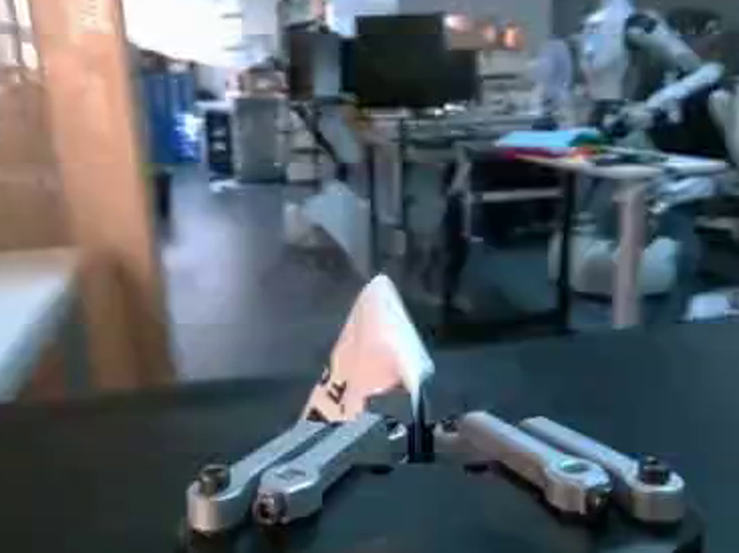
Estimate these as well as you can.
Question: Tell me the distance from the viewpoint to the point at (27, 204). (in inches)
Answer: It's about 50 inches away.

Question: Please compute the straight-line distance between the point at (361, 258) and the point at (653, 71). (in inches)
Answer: approx 65 inches

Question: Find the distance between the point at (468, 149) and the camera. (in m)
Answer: The camera is 2.32 meters from the point at (468, 149).

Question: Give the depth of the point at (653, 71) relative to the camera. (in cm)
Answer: It's about 294 centimeters away.

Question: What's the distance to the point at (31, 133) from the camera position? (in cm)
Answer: That's 124 centimeters.

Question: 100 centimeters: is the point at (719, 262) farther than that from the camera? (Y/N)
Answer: Y

